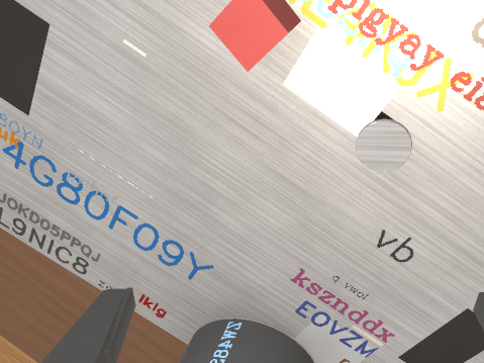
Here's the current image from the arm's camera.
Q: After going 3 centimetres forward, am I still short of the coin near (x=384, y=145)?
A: Yes.
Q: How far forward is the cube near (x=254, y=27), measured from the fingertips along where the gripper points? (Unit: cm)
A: 7.0 centimetres.
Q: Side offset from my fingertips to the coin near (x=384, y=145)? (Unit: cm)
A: 3.3 centimetres to the right.
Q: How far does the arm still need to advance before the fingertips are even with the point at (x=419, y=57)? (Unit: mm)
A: 74 millimetres.
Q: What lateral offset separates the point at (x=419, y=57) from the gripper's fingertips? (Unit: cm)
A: 4.0 centimetres to the right.
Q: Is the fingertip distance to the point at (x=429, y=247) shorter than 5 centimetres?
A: No.
